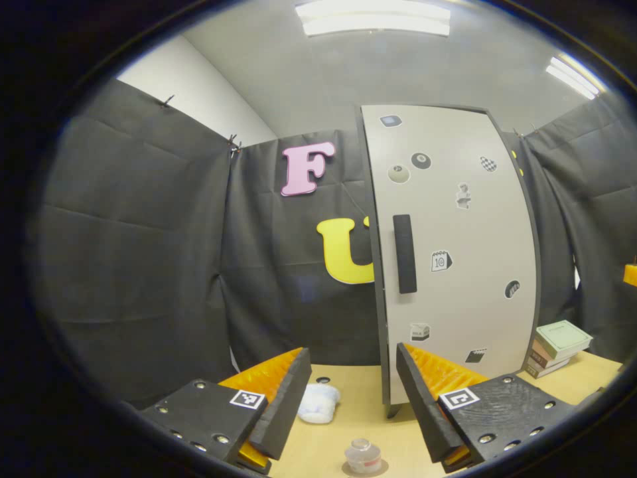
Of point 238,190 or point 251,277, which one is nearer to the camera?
point 251,277

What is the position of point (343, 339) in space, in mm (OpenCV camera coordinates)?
(98, 528, 866)

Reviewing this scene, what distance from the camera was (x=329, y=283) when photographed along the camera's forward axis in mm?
933

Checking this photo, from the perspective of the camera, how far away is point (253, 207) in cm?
112.3

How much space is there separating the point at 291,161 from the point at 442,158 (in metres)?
0.930

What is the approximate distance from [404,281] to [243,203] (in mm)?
1030

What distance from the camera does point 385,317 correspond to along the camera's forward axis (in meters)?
0.377

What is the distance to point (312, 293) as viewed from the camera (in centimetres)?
94.6

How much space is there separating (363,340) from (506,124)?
360.3cm

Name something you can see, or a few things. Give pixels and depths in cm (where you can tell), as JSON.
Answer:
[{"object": "table", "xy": [361, 411]}, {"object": "small clear bottle", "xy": [362, 455]}, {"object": "tall grey cabinet", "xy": [460, 265], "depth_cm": 34.3}, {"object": "dark door handle", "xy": [404, 253], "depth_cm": 36.8}]

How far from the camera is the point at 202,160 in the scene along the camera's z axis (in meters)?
1.026

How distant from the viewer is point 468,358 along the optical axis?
29.6 cm

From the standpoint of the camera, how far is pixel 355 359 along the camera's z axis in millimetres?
832

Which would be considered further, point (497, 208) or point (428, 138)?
point (428, 138)

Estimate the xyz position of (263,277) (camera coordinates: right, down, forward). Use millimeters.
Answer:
(-278, 213, 1014)

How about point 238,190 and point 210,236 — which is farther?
point 238,190

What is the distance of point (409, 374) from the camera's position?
0.092 metres

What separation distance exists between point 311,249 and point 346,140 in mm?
755
